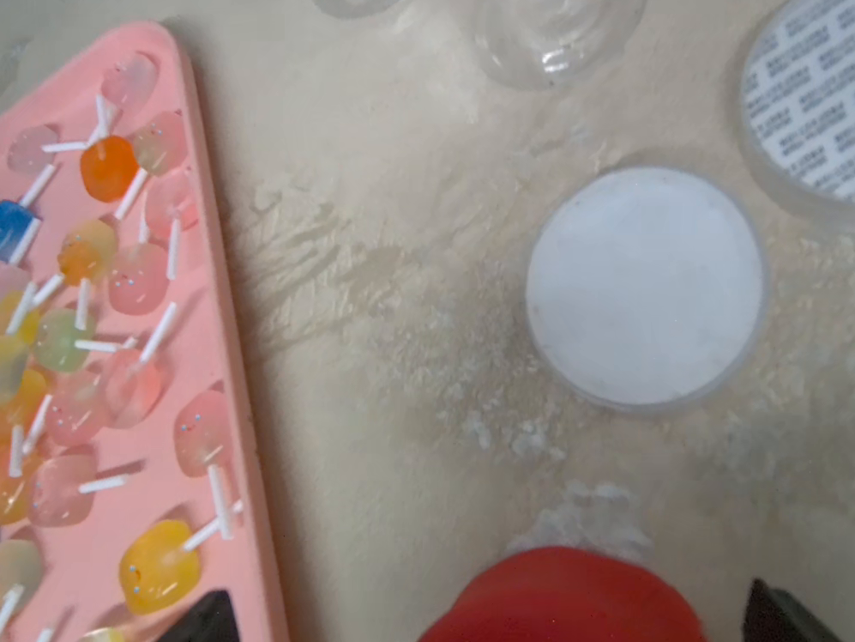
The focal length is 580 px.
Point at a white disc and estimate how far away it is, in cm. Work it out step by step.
Position in the image: (644, 271)
Edge pixels: (645, 167), (645, 409)
Size in the image = 409 − 167 = 242 px
Real size ≈ 5.5 cm
Distance = focal length × real size / size in the image = 580 × 5.5 / 242 = 13.2 cm
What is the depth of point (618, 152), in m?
0.16
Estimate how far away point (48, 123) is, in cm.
25.7
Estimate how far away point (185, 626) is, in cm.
8.3
